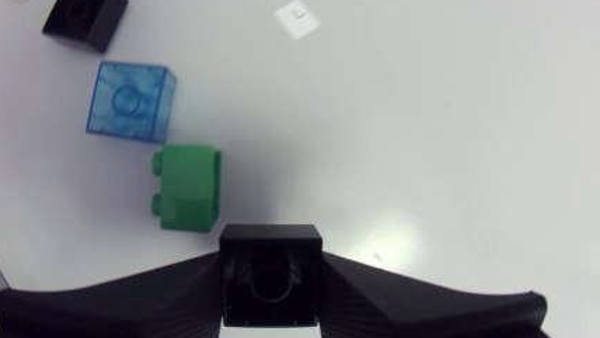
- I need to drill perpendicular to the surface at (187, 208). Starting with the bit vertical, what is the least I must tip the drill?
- 1 deg
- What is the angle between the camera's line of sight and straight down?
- 9 deg
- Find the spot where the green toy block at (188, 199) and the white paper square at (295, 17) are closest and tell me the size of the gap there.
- 0.07 m
